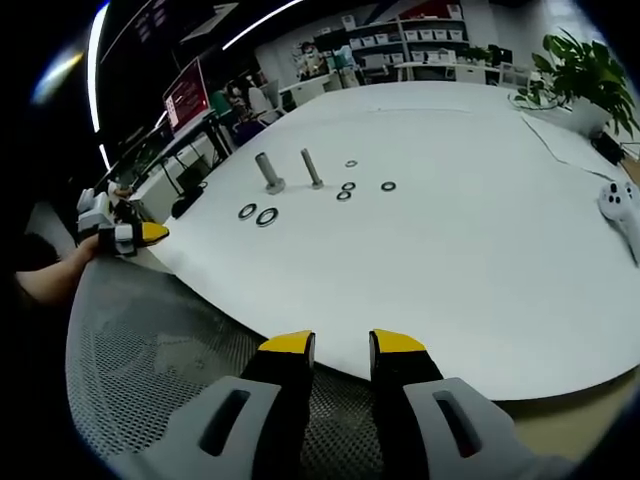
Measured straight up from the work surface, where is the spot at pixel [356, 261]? approx. 0.000 meters
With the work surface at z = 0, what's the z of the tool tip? approx. 0.026 meters
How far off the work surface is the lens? approx. 0.155 meters
